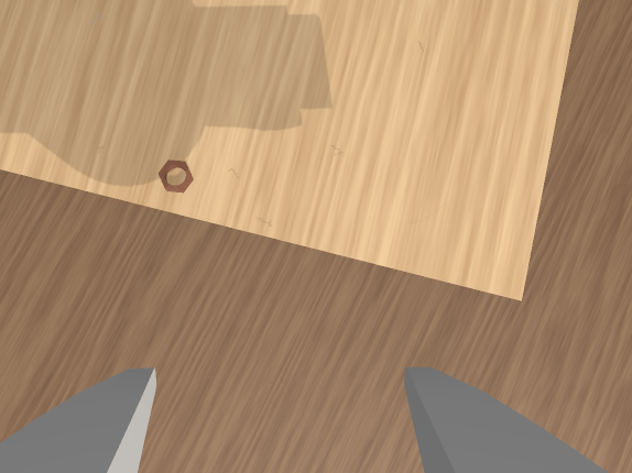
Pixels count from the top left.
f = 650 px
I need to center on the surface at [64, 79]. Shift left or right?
left
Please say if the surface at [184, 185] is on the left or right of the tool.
left
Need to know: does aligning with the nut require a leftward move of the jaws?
Yes.
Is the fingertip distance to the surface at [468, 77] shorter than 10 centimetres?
No.
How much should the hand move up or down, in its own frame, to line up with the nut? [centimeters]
up: 1.1
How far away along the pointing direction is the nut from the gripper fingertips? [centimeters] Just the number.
9.9
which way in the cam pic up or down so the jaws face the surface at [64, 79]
up
